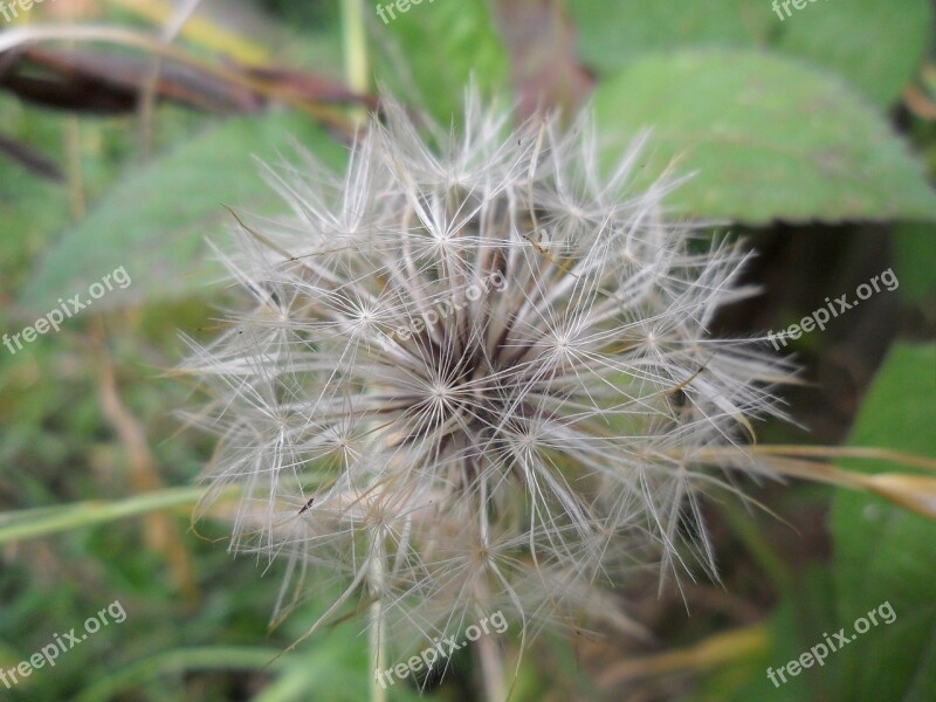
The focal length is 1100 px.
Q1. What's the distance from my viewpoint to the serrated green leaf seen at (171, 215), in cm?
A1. about 10.3 cm

